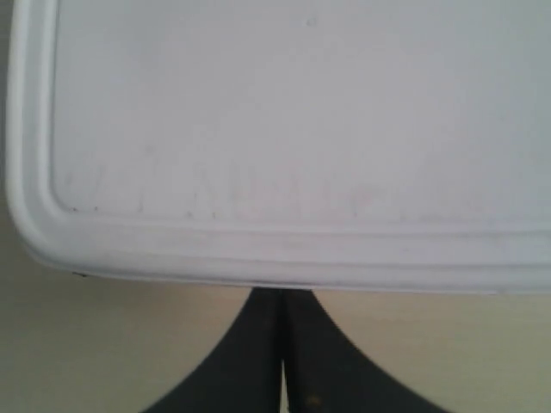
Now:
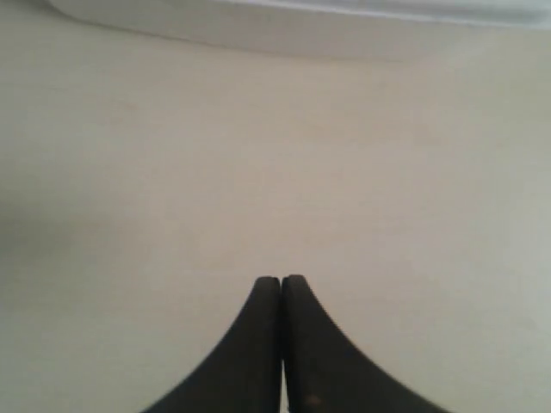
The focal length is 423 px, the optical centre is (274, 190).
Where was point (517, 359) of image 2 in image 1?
out of view
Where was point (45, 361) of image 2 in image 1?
[134, 350]
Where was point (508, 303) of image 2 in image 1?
out of view
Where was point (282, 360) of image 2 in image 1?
on the gripper
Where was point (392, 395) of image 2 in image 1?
on the gripper
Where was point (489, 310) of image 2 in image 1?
out of view
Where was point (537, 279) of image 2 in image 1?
out of view
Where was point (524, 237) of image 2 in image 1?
out of view
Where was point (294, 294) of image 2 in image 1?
on the gripper
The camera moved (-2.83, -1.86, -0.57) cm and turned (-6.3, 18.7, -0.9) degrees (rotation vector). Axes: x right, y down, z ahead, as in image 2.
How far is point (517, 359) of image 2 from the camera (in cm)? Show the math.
Same point in image 1: out of view, so can't triangulate
Estimated depth ≈ 18.6 cm
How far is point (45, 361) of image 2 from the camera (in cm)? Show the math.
Same point in image 1: (134, 350)
Lens distortion: small
Corrected for the turn = (134, 350) rotated by (6.3, -18.7, 0.9) degrees = (-38, 319)
Parallax in x = -38 - 45 = -83 px
Pixels from centre = -38 - 274 = -312 px
Depth = (focal length × move right - pixels from centre × move ahead) / parallax = (423 × (-2.83) - (-312) × (-0.57)) / (-83) = (-1197.09 - 177.84) / (-83) = -1374.93 / (-83) = 16.6 cm
